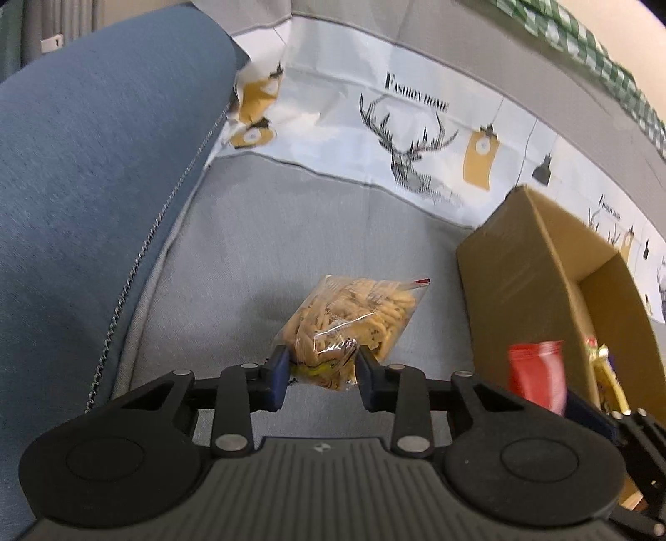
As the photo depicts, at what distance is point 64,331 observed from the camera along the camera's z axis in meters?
0.118

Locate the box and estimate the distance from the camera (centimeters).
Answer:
(516, 271), 26.5 centimeters

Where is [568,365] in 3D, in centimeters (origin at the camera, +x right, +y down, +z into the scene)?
(19.0, 6.7, 17.8)

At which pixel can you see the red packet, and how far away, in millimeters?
(537, 374), 136 millimeters

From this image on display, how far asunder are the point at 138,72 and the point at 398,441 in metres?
0.265

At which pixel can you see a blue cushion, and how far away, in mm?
[83, 166], 122 mm

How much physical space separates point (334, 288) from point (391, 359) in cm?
13.1

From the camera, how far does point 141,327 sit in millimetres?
216

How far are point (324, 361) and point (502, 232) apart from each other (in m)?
0.262

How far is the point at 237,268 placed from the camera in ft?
0.898

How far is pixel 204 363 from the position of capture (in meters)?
0.219

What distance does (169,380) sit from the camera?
0.086 meters

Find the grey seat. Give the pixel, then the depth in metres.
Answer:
(258, 249), 0.290 metres

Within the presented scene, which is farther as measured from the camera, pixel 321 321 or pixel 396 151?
pixel 396 151

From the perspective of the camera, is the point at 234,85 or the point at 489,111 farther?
the point at 489,111

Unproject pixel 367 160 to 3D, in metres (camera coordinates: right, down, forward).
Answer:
(0.065, -0.177, 0.436)

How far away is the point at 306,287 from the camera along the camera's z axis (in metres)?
0.286

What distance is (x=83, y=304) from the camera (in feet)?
0.445

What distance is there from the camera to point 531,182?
1.696ft

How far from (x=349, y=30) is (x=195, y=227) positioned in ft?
1.218

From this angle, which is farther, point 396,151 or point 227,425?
point 396,151
